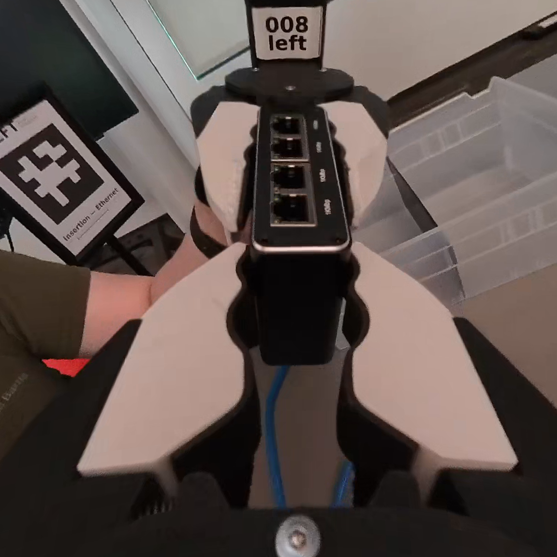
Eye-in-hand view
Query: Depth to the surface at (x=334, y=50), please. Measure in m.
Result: 2.51 m
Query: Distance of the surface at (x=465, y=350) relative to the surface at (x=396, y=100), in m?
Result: 3.01 m
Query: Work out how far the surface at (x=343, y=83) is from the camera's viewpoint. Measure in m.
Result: 0.21 m
